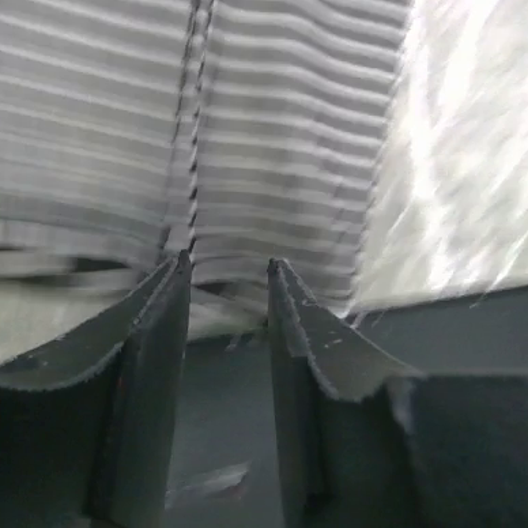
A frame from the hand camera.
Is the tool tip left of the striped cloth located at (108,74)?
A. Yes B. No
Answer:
B.
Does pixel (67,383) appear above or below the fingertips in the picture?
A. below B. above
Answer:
A.
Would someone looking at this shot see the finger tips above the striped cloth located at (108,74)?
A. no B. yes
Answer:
A.
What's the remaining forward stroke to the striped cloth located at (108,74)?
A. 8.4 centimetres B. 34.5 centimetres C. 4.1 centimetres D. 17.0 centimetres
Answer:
A.
